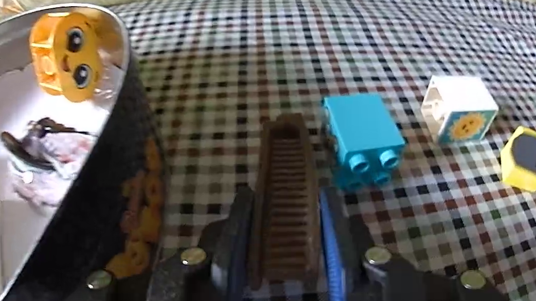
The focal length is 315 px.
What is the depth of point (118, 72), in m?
0.198
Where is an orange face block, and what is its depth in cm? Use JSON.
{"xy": [67, 57], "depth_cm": 16.4}
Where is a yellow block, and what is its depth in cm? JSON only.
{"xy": [519, 166], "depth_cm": 13.3}
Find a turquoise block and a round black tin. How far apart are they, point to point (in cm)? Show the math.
Turquoise block: at (362, 143), depth ≈ 14.2 cm
Round black tin: at (115, 178), depth ≈ 9.7 cm
Gap in the image plane ≈ 9.5 cm
Depth gap = 14.2 - 9.7 = 4.5 cm
Total distance = sqrt(gap in the image plane^2 + depth gap^2) = sqrt(9.5^2 + 4.5^2) = 10.5 cm
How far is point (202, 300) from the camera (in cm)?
6.7
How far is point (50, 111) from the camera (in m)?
0.183
